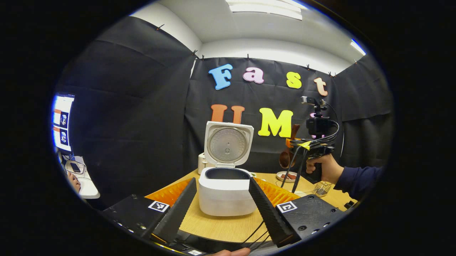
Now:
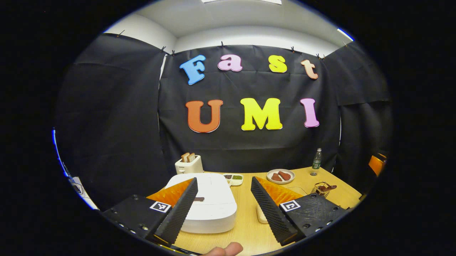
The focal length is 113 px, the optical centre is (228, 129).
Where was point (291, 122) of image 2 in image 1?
[301, 132]
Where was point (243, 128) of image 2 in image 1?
[259, 133]
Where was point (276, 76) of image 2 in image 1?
[292, 91]
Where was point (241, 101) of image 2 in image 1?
[260, 109]
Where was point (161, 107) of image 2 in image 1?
[188, 106]
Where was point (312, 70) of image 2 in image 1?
[323, 87]
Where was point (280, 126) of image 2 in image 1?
[290, 135]
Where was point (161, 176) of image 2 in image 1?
[177, 170]
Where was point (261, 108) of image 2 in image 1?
[276, 118]
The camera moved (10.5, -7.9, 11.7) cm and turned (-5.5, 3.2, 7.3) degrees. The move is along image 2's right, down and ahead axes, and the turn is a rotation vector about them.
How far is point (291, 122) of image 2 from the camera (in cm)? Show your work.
In image 1: (301, 132)
Lens distortion: too large to triangulate
Depth ≈ 85.8 cm
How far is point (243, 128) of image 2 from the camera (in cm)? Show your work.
In image 1: (259, 133)
Lens distortion: small
Corrected for the turn = (259, 133) rotated by (5.5, -3.2, -7.3) degrees = (252, 119)
Shift in x = 252 - 243 = 9 px, too small to triangulate
Depth ≈ 91.4 cm
